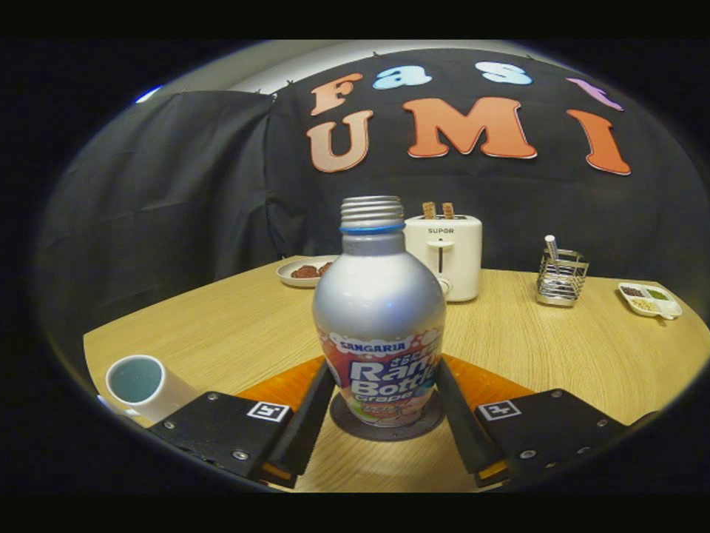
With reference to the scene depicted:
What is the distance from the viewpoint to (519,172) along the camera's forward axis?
0.469 metres

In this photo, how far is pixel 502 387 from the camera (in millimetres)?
84

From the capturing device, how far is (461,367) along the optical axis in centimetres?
11.4

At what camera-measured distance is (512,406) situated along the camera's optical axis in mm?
62

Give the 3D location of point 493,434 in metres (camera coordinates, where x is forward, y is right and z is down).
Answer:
(0.050, 0.044, 0.064)

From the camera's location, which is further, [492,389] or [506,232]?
[506,232]

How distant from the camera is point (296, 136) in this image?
0.777m

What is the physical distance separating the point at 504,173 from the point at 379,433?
661 millimetres

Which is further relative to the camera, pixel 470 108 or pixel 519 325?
pixel 470 108

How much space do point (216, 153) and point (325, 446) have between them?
93.8 cm

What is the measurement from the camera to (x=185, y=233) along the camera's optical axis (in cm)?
64.6

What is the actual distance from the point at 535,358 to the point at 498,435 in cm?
21.1

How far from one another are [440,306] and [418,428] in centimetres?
11.7

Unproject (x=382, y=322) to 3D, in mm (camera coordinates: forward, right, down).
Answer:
(93, 11, 25)

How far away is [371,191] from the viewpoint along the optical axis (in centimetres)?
72.9

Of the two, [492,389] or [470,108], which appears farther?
[470,108]

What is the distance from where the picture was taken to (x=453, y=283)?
35.7cm
